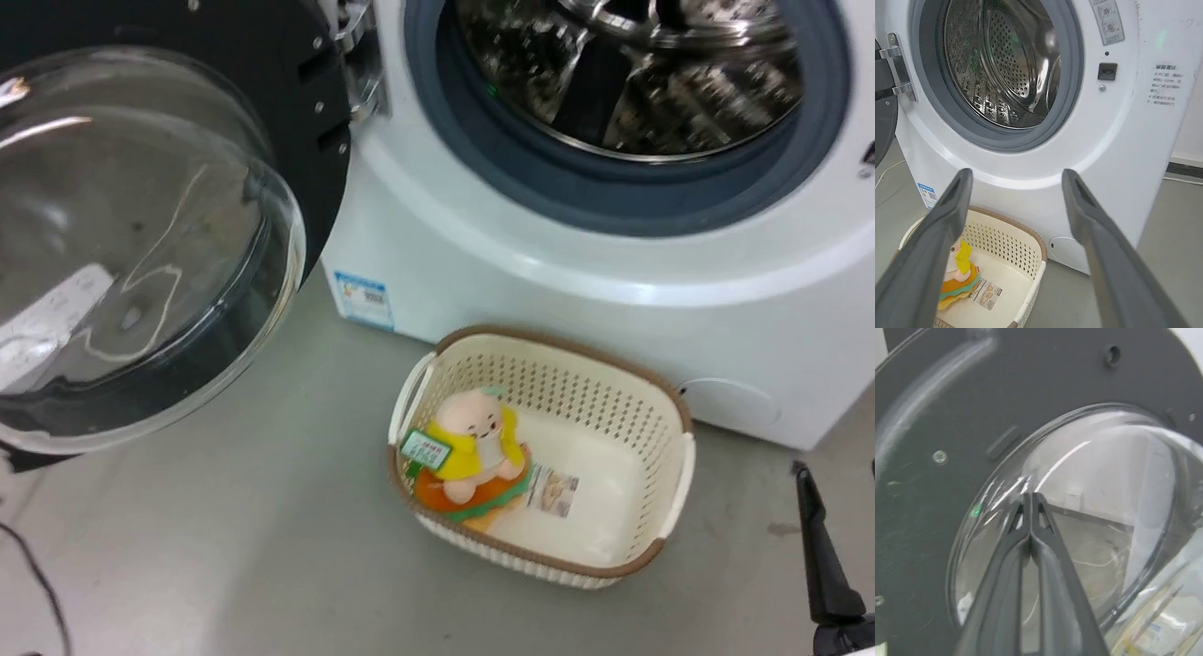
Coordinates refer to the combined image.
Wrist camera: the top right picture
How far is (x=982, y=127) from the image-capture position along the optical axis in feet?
1.66

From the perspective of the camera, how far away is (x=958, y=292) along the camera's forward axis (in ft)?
1.56

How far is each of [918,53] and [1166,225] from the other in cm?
77.9

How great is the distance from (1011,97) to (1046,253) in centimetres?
55.3

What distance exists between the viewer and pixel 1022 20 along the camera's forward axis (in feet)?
2.13

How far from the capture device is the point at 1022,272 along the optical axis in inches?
21.98

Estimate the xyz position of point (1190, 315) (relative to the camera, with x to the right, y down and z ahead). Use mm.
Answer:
(320, 321, 502)

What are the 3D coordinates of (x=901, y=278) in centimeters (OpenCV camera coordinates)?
(-3.7, 3.1, 5.6)

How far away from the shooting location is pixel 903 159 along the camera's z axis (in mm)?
1029

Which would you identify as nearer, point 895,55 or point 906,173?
point 895,55

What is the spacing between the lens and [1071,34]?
0.29 meters

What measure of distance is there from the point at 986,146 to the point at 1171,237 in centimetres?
57.0

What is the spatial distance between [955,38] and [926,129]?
0.749ft

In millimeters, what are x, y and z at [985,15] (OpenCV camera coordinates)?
(-160, -447, 646)

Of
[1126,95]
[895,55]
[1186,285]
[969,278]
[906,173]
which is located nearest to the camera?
[1126,95]

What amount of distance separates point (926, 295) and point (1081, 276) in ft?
1.91

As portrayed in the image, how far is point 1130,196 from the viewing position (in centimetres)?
37.5

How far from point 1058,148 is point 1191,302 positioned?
0.47 metres

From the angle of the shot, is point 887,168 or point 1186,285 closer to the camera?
point 1186,285

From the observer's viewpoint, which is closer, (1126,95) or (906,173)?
(1126,95)

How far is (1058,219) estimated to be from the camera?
1.553ft

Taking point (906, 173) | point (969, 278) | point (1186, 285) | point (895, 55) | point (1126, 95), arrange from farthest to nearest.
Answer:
1. point (906, 173)
2. point (1186, 285)
3. point (969, 278)
4. point (895, 55)
5. point (1126, 95)

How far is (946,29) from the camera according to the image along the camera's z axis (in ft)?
1.44
